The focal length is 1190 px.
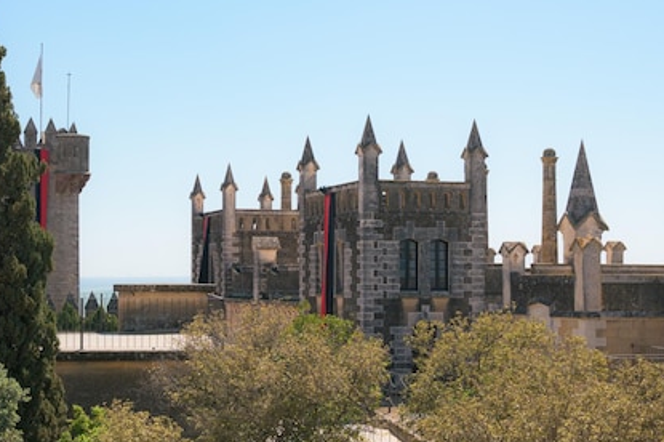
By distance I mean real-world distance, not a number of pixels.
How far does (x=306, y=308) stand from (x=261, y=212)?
42.5 feet

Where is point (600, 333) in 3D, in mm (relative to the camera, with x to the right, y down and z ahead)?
(8783, 3687, 38719)

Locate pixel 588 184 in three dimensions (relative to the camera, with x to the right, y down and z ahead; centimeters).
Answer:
(932, -131, 4327)

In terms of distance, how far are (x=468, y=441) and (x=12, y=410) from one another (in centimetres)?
807

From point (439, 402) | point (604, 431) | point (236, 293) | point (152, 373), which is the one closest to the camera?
point (604, 431)

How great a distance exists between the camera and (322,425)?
67.3 feet

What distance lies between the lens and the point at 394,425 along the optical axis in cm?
2812

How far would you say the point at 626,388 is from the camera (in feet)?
65.9

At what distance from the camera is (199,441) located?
20690mm

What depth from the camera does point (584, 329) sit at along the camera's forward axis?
3856 cm

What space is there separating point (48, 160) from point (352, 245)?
13131 mm

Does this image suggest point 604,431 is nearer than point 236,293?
Yes

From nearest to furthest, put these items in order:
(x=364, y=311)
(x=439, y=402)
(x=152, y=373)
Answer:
(x=439, y=402) → (x=152, y=373) → (x=364, y=311)

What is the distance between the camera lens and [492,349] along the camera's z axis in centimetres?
2548

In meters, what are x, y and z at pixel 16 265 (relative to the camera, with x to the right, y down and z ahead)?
(-6.41, 0.90, 24.08)

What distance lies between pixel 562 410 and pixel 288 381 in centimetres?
466

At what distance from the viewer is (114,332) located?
126 feet

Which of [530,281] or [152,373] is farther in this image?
[530,281]

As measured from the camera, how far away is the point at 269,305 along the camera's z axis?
38564 millimetres

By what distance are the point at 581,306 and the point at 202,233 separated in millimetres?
21301

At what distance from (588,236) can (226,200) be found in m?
15.1

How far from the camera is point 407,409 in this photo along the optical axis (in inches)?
976

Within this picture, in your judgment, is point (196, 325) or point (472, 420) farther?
point (196, 325)
